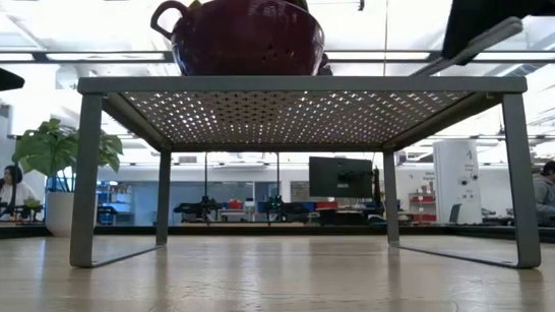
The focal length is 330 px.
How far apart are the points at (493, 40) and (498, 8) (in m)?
0.02
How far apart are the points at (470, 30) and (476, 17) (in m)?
0.009
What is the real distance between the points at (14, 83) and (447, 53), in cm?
42.9
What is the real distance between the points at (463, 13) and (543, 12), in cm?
11.4
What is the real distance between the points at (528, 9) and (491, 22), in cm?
2.2
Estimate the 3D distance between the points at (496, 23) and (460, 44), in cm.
2.9
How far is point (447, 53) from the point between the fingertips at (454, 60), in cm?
1.0
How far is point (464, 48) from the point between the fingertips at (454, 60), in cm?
1.3
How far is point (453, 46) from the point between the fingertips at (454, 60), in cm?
1.3
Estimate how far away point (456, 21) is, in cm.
25.9
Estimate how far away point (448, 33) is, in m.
0.27
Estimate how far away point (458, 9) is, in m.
0.26
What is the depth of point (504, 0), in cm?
25.5
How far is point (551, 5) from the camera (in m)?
0.29
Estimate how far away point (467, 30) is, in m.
0.25
